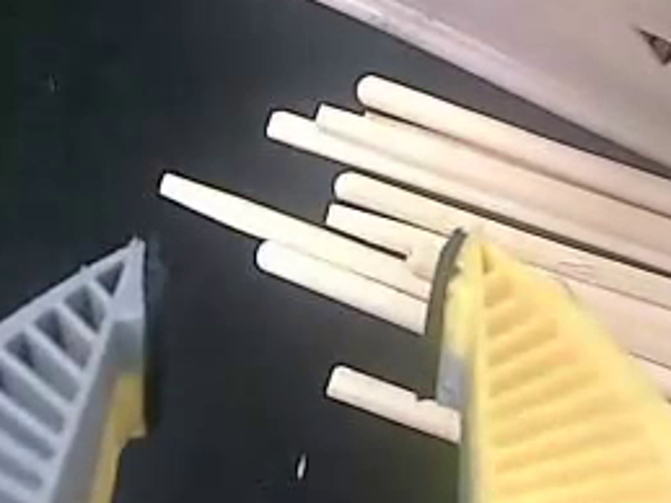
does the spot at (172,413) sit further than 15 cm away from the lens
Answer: yes
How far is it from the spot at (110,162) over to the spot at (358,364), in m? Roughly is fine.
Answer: Approximately 0.06 m.
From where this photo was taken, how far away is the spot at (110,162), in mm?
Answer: 216 mm.
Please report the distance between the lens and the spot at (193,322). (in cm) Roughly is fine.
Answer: Depth: 21 cm.
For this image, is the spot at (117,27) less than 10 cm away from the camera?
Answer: no
